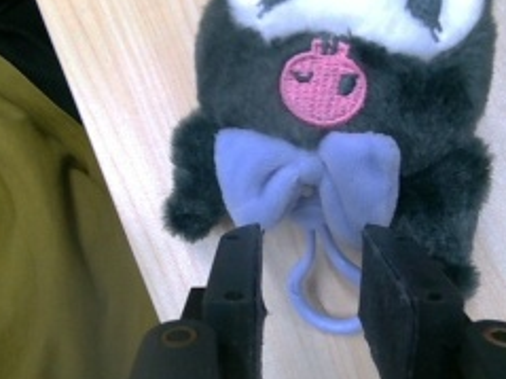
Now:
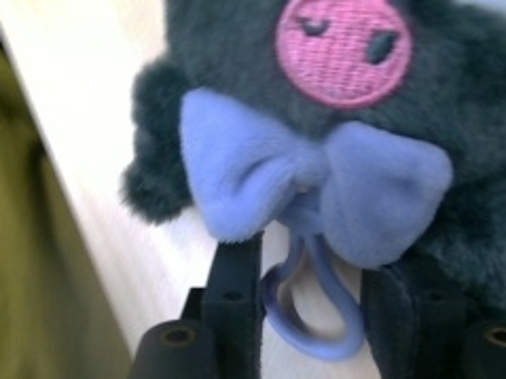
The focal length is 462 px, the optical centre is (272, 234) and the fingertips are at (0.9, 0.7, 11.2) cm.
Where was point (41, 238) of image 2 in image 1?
[68, 232]
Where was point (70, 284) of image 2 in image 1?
[92, 272]
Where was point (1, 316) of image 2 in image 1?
[28, 303]
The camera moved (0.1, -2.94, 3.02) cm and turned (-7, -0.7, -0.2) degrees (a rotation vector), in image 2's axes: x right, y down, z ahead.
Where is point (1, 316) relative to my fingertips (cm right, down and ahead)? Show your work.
In image 1: (28, 303)
Lens distortion: small
Corrected for the turn = (28, 303) rotated by (7, 0.7, 0.2) degrees = (38, 245)
Parallax in y = 245 - 316 = -71 px
Pixels from centre = 245 - 234 = 11 px
Depth = (focal length * move down - pixels from centre * move ahead) / parallax = (462 * (-2.94) - 11 * 3.02) / (-71) = (-1358.28 - 33.22) / (-71) = -1391.5 / (-71) = 19.6 cm
Right of the camera = (x - centre x) * depth / focal length = (1 - 272) * 19.6 / 462 = -11.5 cm
Down from the camera = (y - centre y) * depth / focal length = (316 - 234) * 19.6 / 462 = 3.5 cm
Offset = (right, down, depth) - fingertips = (-11.5, 3.5, 19.6) - (0.9, 0.7, 11.2) = (-12.4, 2.8, 8.4) cm
Is that point where the fingertips would close? no
